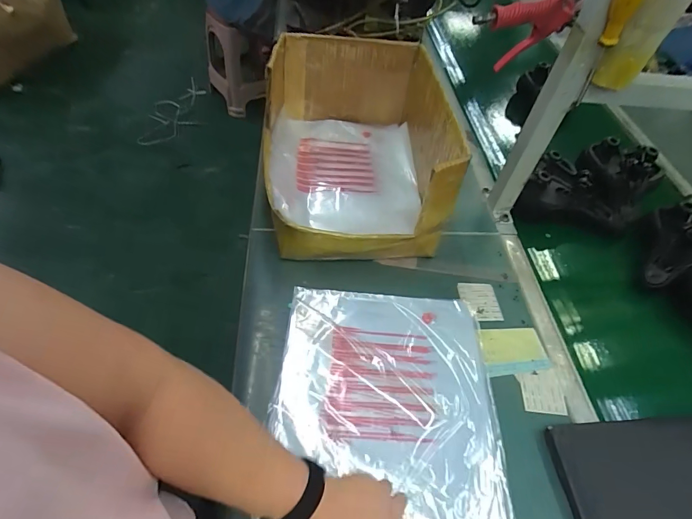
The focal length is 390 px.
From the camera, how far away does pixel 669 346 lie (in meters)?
1.021

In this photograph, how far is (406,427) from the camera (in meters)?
0.551

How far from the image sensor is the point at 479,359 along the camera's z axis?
624 millimetres

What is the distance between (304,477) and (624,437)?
43.8 centimetres

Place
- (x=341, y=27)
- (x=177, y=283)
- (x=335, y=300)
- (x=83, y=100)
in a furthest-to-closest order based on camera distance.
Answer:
1. (x=83, y=100)
2. (x=177, y=283)
3. (x=341, y=27)
4. (x=335, y=300)

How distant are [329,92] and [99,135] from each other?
54.09 inches

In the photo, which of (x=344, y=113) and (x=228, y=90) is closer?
(x=344, y=113)

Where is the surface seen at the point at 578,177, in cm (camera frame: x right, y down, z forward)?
(47.4, -16.8, 78.2)

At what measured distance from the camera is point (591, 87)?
1.970ft

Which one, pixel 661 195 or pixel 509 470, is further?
pixel 661 195

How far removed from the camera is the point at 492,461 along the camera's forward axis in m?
0.526

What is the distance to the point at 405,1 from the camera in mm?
1118

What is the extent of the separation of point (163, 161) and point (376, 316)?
1502 mm

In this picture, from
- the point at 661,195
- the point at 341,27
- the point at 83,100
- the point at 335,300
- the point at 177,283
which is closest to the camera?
the point at 335,300

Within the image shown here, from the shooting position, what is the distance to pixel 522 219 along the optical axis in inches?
33.19

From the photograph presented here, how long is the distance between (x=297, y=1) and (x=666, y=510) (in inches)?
54.55

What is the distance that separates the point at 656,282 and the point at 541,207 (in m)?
0.247

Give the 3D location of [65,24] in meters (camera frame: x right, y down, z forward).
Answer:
(-1.149, -0.968, 1.677)

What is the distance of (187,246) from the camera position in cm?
158.5

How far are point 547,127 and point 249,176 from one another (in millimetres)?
1307

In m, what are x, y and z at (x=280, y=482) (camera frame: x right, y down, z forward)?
(-0.059, 0.204, 0.365)

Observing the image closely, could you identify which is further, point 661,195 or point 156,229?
point 156,229

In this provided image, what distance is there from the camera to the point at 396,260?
0.735m
